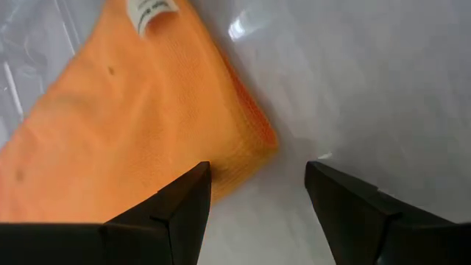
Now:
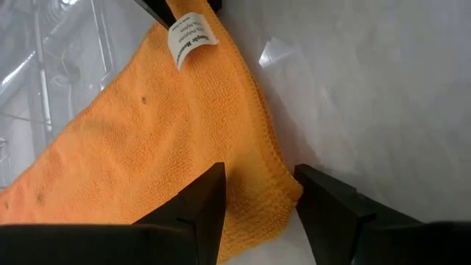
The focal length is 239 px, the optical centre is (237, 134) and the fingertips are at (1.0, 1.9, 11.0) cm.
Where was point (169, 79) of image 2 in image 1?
[133, 48]
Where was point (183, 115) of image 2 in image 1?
[150, 82]
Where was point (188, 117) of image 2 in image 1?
[155, 84]
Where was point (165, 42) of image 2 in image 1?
[125, 10]
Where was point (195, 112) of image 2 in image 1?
[162, 79]
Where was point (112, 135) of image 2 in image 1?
[84, 107]
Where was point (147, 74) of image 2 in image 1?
[111, 45]
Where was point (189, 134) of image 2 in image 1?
[158, 100]
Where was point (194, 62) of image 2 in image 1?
[156, 30]
